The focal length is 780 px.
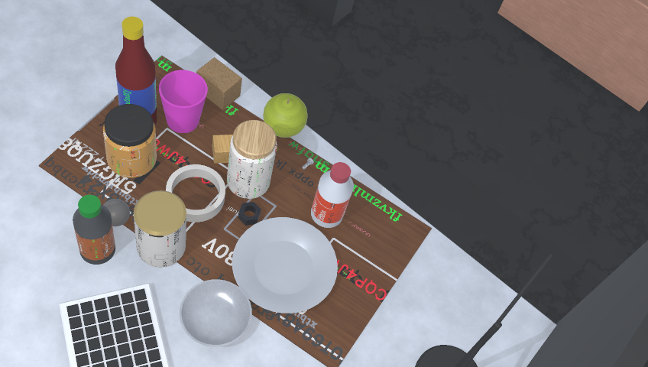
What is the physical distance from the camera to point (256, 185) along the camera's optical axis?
4.049ft

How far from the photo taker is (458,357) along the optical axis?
1173mm

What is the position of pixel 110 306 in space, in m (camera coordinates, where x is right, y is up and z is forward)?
(-0.308, -0.178, 1.126)

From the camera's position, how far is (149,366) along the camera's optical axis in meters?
1.092

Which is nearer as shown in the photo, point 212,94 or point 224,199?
point 224,199

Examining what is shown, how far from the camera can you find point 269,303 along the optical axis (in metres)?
1.166

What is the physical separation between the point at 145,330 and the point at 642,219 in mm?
1635

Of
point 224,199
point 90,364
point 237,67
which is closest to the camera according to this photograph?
point 90,364

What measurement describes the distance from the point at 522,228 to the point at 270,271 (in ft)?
3.778

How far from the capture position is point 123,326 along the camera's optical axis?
111.3 cm

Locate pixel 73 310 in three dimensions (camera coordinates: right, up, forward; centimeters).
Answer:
(-35.7, -18.1, 111.4)

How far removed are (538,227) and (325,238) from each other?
111.3 cm

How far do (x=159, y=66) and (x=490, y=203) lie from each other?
114.2cm

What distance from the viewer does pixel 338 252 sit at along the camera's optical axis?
124.7 centimetres

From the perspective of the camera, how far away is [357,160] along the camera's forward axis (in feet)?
7.215

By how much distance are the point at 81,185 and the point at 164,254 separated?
0.662ft

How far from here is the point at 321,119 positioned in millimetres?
2254

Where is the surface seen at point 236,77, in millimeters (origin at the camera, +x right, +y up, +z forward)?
(-150, 181, 1335)

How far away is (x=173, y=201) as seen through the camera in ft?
3.684

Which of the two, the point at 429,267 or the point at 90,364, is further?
the point at 429,267

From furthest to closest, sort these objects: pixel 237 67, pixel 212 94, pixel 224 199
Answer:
pixel 237 67
pixel 212 94
pixel 224 199

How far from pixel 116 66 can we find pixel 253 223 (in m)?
0.321

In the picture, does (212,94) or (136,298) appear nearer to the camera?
(136,298)
